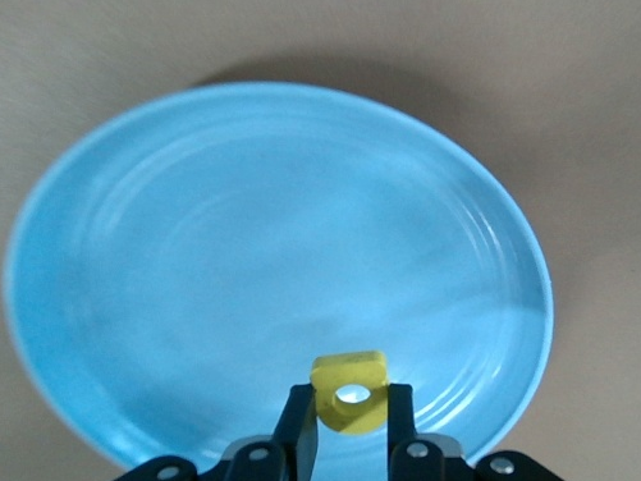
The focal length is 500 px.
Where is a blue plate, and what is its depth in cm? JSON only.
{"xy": [224, 284], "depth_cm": 19.1}
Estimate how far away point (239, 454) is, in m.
0.118
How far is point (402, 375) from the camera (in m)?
0.213
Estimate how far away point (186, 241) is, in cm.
18.1
